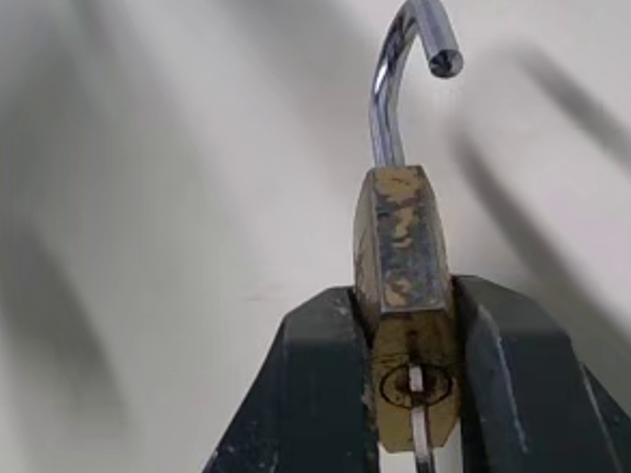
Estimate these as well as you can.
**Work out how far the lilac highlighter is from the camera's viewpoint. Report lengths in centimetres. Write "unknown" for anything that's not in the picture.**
unknown

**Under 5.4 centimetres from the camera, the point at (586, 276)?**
no

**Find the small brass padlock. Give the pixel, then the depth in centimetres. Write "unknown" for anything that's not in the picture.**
(403, 265), 9.1 centimetres

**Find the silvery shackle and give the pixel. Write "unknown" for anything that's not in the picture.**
(386, 97)

